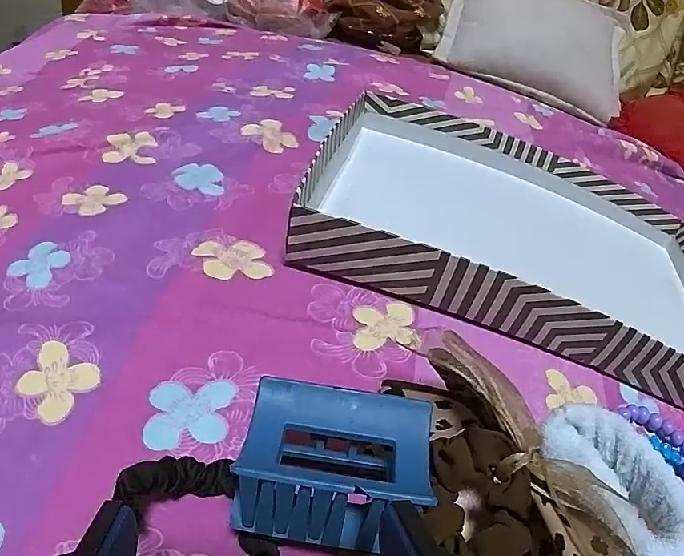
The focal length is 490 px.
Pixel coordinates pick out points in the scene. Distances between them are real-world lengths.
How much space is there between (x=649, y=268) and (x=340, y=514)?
36.8 cm

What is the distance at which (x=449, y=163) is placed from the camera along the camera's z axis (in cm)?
41.5

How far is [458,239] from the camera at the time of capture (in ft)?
1.064

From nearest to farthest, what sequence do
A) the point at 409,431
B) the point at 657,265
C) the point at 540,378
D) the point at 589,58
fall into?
1. the point at 409,431
2. the point at 540,378
3. the point at 657,265
4. the point at 589,58

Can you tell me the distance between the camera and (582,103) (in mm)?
878

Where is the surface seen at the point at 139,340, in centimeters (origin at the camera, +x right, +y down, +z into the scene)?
(-9.2, 2.7, 21.1)

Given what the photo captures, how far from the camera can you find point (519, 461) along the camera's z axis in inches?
6.30

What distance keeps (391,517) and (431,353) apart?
0.091m

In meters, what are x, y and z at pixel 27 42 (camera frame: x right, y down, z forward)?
(-0.420, -0.372, 0.550)

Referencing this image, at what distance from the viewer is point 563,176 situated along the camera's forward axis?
0.417 metres

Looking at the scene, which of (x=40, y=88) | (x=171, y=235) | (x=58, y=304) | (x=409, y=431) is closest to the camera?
(x=409, y=431)

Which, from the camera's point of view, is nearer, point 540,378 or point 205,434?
point 205,434

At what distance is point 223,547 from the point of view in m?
0.147

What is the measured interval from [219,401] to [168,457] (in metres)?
0.041

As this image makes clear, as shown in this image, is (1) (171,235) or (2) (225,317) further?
(1) (171,235)

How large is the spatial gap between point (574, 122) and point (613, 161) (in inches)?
4.60

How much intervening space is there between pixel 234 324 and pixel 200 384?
4.0cm

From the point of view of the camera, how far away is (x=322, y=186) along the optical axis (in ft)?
1.053

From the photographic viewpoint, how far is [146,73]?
511mm

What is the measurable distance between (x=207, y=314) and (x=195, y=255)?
0.047m

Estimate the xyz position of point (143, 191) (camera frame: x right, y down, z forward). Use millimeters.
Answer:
(-128, -62, 307)

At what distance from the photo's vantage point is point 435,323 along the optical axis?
0.845 ft

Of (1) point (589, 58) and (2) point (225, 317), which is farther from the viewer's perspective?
(1) point (589, 58)
